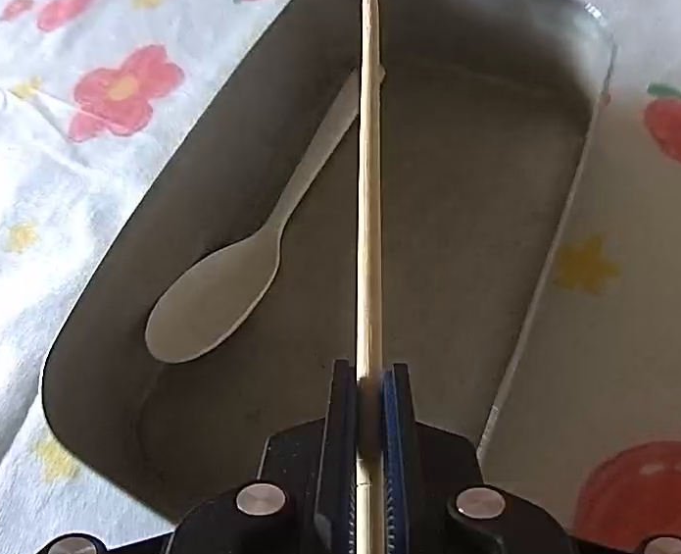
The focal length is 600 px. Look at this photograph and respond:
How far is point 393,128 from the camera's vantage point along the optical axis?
238 millimetres

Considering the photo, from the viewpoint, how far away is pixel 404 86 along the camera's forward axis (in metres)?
0.247

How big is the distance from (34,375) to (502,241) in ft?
0.621

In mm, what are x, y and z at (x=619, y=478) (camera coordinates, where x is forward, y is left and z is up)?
(165, -85, -63)

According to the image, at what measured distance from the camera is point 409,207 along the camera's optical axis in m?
0.221

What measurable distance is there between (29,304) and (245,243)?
0.105m

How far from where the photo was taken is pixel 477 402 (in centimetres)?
18.6

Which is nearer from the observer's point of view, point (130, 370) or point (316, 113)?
point (130, 370)

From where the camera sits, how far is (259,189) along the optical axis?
232 millimetres

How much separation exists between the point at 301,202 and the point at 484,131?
78 millimetres

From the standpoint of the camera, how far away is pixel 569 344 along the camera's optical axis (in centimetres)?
18.8

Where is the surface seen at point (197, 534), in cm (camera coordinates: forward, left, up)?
(7.4, 1.9, -3.5)

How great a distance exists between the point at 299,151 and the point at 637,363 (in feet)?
0.493

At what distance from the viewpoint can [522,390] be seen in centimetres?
18.5

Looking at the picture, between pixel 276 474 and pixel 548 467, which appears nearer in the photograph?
pixel 276 474

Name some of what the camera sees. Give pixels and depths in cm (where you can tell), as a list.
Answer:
- metal tray (572, 162): 21.7 cm
- white spoon (225, 287): 20.6 cm
- pale wooden chopstick (367, 162)

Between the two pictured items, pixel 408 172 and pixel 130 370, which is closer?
pixel 130 370

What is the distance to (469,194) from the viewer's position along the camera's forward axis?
219 mm
